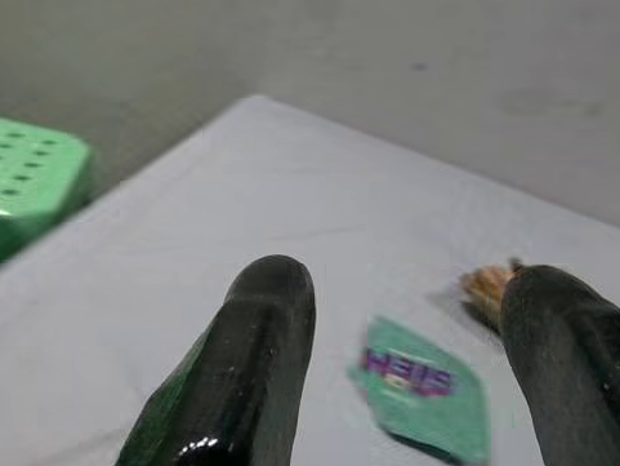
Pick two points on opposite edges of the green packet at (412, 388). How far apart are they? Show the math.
Actual size ≈ 7.7 cm
Endpoints: (358, 361), (489, 427)
Size in pixels = √((489 − 358)² + (427 − 361)²) = 147 px
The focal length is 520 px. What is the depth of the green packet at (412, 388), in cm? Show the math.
Depth = focal length × actual size / size in pixels = 520 × 7.7 / 147 = 27.2 cm
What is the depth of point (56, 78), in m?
0.85
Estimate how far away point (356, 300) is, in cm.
34.3
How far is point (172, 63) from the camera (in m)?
0.84
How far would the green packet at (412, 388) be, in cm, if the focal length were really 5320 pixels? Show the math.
Depth = focal length × actual size / size in pixels = 5320 × 7.7 / 147 = 278.7 cm
